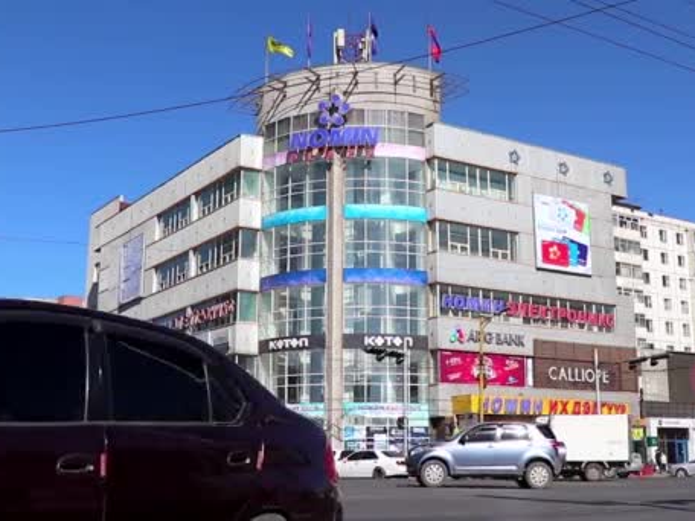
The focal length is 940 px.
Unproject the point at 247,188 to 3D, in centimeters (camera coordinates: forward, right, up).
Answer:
(5851, -625, 453)

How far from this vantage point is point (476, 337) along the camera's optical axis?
183 ft

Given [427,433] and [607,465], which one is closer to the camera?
[607,465]

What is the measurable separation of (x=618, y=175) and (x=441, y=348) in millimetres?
21033

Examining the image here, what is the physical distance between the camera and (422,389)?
5444 centimetres

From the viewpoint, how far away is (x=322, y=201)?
183 feet

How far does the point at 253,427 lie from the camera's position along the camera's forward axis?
15.6 feet

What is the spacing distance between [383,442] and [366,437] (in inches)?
39.0

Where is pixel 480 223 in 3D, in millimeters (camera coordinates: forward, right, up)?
(58015, 8216, 2303)

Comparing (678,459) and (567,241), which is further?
(678,459)

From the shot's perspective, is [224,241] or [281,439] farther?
[224,241]

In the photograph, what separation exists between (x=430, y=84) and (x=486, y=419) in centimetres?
2091

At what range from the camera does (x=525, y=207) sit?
197 feet

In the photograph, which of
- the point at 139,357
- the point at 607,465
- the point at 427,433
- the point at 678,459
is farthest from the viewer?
the point at 678,459

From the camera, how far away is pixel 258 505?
4533 mm

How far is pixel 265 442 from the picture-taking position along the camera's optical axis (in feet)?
15.5

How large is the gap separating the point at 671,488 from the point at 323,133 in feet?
121

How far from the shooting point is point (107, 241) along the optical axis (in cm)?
7924

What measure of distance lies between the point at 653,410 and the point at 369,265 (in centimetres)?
3087

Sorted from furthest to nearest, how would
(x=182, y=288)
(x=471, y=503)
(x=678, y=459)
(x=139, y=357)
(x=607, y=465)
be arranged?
(x=678, y=459) → (x=182, y=288) → (x=607, y=465) → (x=471, y=503) → (x=139, y=357)

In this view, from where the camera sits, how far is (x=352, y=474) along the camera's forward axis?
130 feet

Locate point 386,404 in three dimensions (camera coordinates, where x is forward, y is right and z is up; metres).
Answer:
(52.95, 2.19, -8.12)

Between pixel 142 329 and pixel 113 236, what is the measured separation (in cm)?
7573
